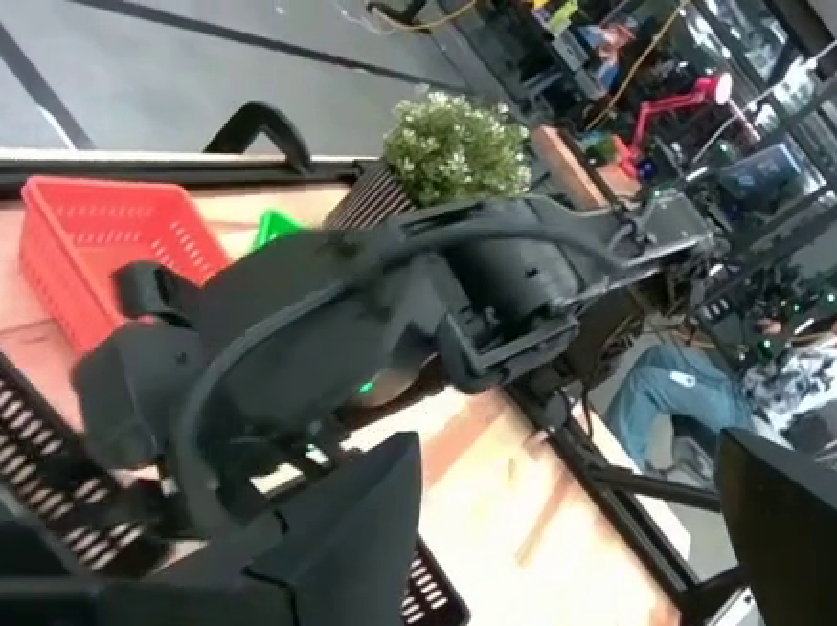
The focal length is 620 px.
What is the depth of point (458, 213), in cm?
28.2
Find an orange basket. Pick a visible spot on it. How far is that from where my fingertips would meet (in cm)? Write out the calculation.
Where the fingertips would meet: pixel (569, 459), depth ≈ 11.0 cm
Orange basket: pixel (98, 226), depth ≈ 43.8 cm
Forward = object depth - fingertip depth = 43.8 - 11.0 = 32.8 cm
Right of the fingertips ≈ -30.5 cm
Down from the fingertips ≈ -10.7 cm
Distance = √(forward² + right² + down²) = √(32.8² + (-30.5)² + (-10.7)²) = 46.0 cm
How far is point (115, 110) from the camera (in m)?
1.87
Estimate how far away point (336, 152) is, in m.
2.78
